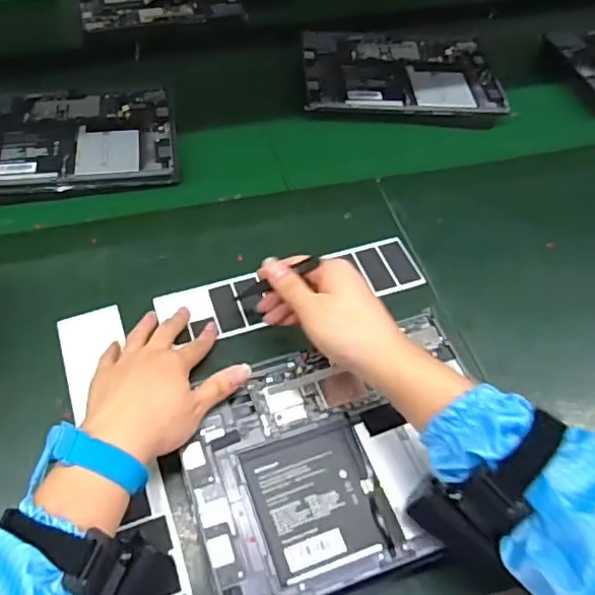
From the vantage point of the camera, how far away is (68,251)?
0.567 m

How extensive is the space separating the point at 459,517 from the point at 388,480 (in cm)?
11.4

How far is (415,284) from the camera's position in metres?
0.606

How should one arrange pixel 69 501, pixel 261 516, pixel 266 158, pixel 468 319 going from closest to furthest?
pixel 69 501, pixel 261 516, pixel 468 319, pixel 266 158

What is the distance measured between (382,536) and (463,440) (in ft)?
0.350

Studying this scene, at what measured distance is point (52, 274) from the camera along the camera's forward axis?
54.9cm

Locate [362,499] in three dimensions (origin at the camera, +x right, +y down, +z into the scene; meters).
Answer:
(0.042, 0.144, 0.472)

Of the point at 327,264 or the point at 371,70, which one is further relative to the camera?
the point at 371,70

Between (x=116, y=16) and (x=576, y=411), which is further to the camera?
(x=116, y=16)

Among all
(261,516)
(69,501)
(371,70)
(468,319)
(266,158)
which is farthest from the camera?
(371,70)

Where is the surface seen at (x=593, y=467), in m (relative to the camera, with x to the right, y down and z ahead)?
(0.166, 0.093, 0.393)

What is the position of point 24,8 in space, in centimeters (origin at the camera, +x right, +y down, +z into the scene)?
(-55.0, -58.4, 99.1)

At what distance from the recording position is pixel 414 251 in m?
0.627

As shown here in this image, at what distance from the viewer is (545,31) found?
0.853 meters

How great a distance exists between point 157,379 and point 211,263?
0.167 meters

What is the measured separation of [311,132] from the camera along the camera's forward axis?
743 mm

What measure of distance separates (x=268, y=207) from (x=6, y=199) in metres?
0.292

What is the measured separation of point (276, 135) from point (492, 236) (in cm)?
27.9

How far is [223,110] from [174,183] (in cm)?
20.2

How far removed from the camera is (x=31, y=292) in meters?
0.533

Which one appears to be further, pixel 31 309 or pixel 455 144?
pixel 455 144

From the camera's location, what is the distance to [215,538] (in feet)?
1.444

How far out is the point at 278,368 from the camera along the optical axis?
1.674 ft
